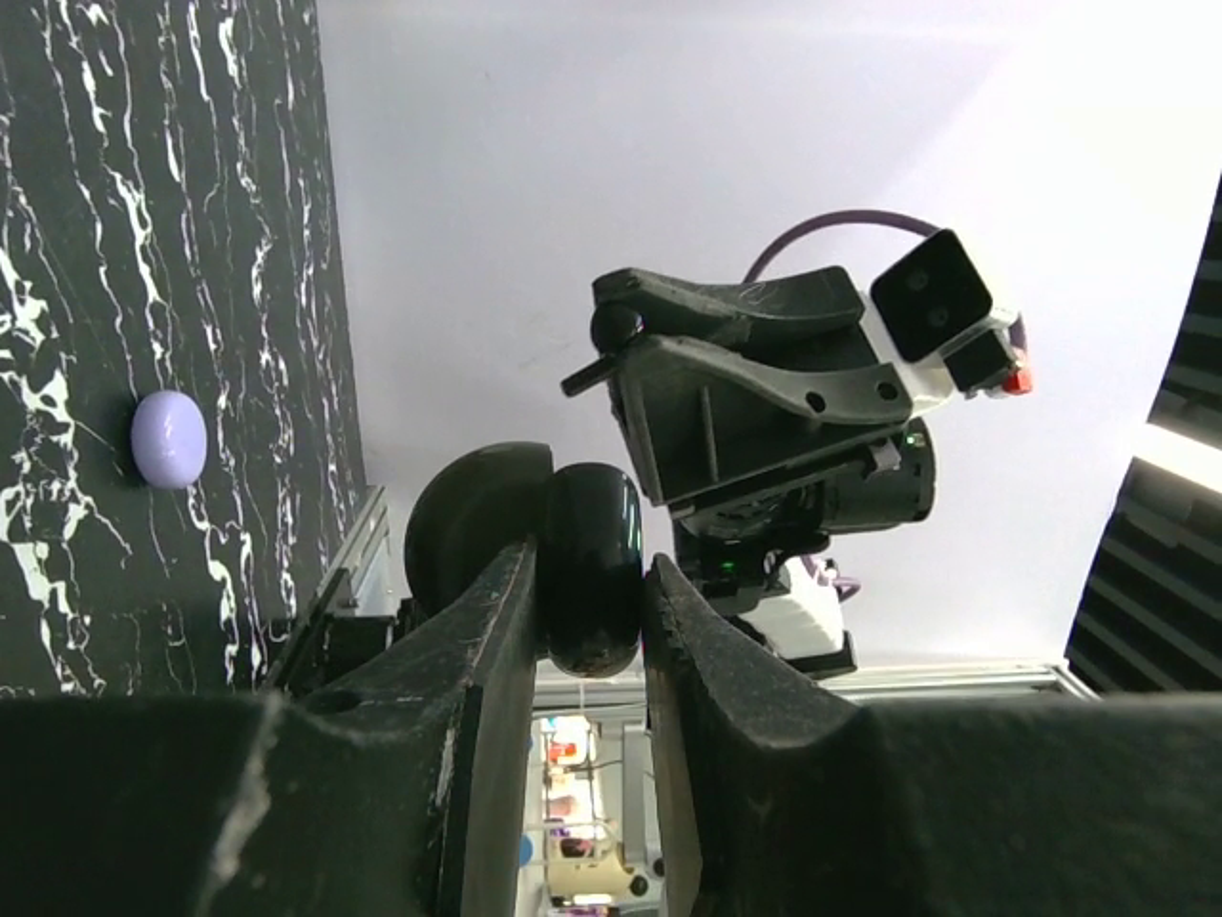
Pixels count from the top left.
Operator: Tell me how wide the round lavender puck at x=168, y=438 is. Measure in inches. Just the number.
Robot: 1.5
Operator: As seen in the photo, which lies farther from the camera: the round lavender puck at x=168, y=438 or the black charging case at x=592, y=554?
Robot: round lavender puck
